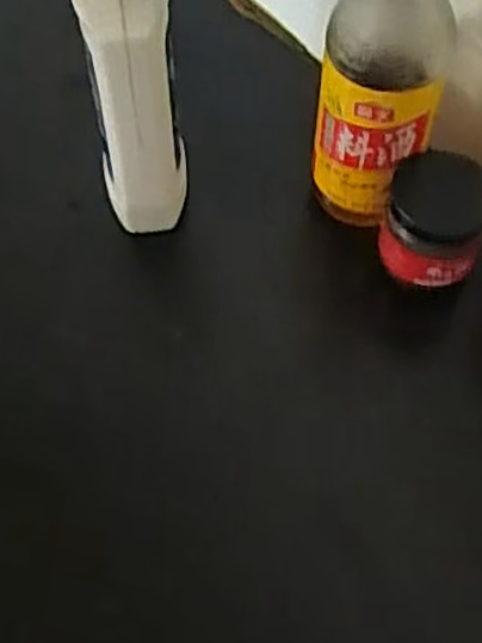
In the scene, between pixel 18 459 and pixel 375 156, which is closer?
pixel 375 156

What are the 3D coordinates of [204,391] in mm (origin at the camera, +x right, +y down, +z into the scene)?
(-24, 45, 570)

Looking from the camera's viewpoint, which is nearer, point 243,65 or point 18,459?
point 18,459

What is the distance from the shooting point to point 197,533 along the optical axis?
21.89 inches

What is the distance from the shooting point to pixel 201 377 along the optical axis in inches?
22.46

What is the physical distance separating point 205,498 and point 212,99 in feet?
0.93

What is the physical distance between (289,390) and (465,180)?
0.17m

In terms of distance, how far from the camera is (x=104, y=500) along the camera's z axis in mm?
564

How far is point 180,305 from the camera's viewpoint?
1.871 feet

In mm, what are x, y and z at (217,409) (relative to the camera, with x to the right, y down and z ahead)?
(-15, 56, 567)

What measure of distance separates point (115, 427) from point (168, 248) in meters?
0.12

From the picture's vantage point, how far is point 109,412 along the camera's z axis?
57.5 cm

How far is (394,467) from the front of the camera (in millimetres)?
552

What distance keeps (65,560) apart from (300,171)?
311 mm

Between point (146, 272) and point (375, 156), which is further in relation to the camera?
point (146, 272)

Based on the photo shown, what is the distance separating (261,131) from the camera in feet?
2.07

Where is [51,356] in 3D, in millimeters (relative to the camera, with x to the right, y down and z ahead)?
(-126, 23, 582)

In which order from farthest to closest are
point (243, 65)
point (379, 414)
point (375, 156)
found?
1. point (243, 65)
2. point (379, 414)
3. point (375, 156)

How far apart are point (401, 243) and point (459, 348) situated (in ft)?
0.32

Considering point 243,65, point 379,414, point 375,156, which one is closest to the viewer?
point 375,156

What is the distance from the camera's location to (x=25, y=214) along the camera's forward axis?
59.6 centimetres

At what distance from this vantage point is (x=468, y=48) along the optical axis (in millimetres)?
487

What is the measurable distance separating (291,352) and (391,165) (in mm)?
138
